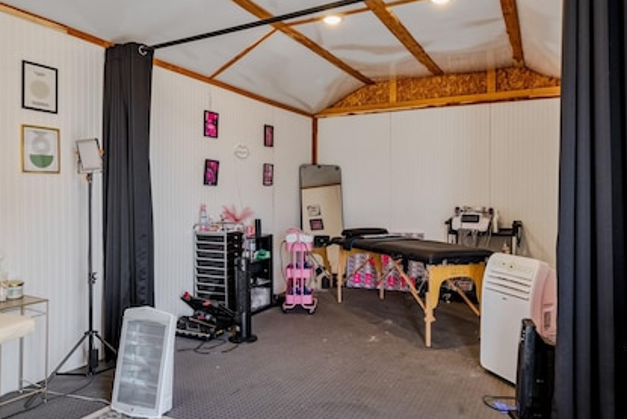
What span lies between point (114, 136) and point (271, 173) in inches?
104

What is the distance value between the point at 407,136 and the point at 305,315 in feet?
9.01

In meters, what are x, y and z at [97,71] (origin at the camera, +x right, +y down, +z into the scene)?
(-1.72, -1.09, 3.56)

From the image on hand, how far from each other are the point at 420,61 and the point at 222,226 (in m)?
2.92

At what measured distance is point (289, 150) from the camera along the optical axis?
6.27 metres

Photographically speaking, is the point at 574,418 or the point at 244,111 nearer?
the point at 574,418

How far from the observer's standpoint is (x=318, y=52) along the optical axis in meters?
4.92

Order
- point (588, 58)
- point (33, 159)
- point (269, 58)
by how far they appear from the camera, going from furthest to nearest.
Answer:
point (269, 58)
point (33, 159)
point (588, 58)

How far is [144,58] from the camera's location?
3.59 meters

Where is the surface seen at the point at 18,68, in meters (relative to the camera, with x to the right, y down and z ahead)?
(-1.99, -0.95, 2.99)

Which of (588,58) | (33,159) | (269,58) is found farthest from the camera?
(269,58)

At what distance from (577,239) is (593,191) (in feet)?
0.78

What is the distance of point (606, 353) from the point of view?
215cm

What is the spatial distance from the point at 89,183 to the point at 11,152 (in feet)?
1.77

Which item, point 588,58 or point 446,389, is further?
point 446,389

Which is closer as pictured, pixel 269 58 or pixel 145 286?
pixel 145 286

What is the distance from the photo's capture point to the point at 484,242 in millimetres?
5697

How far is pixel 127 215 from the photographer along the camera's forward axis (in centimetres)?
346

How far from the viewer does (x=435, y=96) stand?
5963 mm

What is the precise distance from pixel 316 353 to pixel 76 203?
87.7 inches

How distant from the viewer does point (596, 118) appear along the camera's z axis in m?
2.18

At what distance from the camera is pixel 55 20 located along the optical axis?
3164 mm

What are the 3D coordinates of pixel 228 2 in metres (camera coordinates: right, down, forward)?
(-0.65, -1.57, 3.43)
